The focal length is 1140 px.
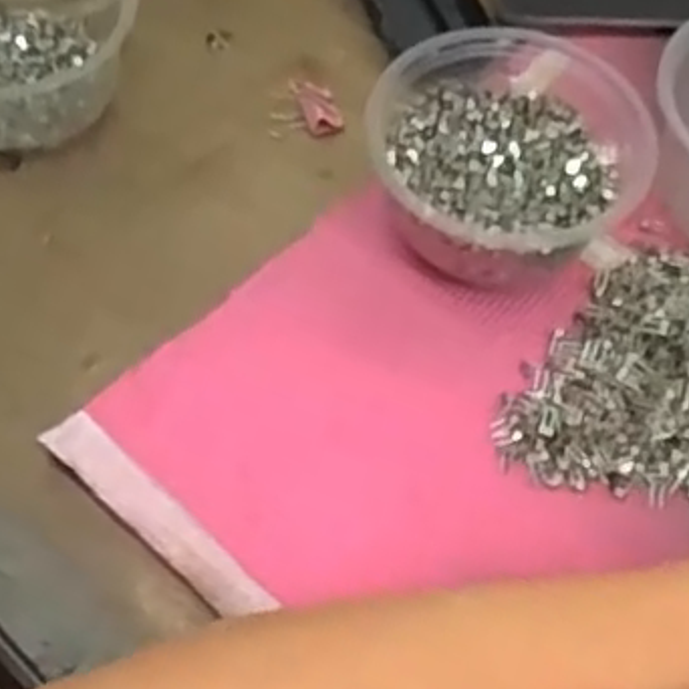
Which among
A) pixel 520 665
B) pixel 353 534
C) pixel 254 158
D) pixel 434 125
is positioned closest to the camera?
pixel 520 665

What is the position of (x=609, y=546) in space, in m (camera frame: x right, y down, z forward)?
(0.100, 0.077, 0.439)

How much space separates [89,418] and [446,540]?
0.477 ft

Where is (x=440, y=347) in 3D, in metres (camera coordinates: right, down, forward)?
(0.039, 0.001, 0.472)

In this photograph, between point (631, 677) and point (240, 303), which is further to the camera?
point (240, 303)

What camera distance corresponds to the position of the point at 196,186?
0.54m

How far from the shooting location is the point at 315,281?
1.572ft

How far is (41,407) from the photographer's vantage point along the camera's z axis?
1.512 ft

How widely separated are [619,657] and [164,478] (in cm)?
18.7

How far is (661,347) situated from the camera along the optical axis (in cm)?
46.7

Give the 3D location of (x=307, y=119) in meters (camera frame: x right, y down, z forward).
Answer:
(-0.018, -0.108, 0.542)

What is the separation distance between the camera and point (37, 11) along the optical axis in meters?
0.56

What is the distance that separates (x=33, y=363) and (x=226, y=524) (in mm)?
109

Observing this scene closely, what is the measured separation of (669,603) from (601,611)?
23mm

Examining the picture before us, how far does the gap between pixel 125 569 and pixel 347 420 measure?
10.2 centimetres

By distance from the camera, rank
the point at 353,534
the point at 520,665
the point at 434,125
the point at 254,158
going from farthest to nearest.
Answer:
the point at 254,158 > the point at 434,125 > the point at 353,534 > the point at 520,665

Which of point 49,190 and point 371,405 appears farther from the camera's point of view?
point 49,190

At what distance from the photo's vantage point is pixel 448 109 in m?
0.50

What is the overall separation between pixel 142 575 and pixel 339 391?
4.09 inches

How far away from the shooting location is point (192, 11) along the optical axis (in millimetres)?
591

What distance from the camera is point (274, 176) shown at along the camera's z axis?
0.54 m

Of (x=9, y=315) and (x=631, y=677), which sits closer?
(x=631, y=677)

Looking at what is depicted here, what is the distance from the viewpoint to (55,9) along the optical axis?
1.830ft
